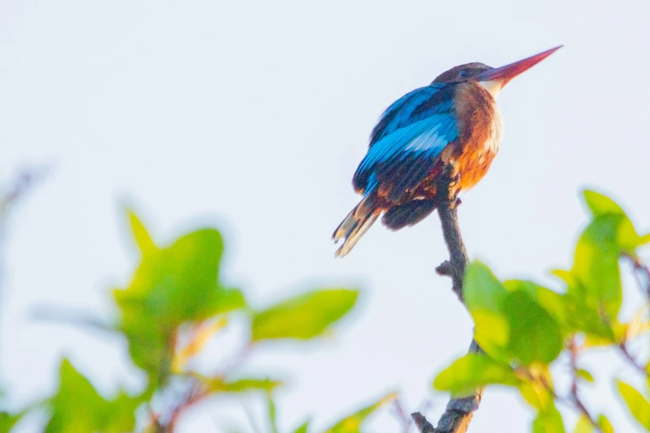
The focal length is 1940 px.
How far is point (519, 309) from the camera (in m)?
0.936
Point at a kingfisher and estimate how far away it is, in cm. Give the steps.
Pixel: (431, 148)
Edges: (338, 254), (554, 46)
Span in pixels = sqrt((554 - 338)^2 + (254 - 46)^2) = 300 px
Real span ≈ 27.2 cm
Depth = focal length * real span / span in pixels = 1940 * 27.2 / 300 = 175.9 cm
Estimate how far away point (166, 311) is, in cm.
80.8
